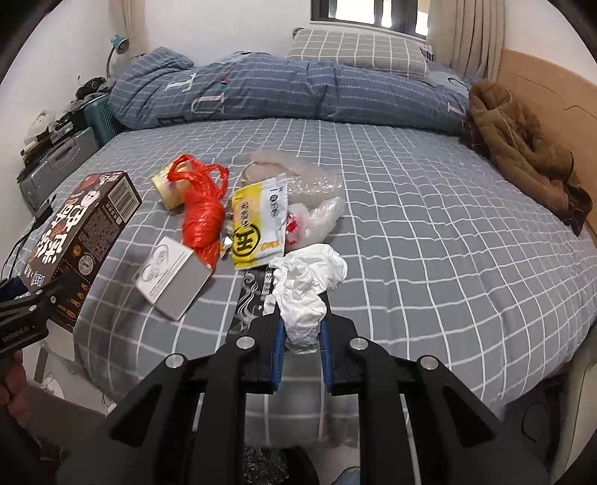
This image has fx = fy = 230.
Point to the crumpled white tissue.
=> x=306, y=287
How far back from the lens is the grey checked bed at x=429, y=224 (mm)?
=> 334 mm
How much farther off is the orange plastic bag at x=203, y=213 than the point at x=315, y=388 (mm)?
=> 100 mm
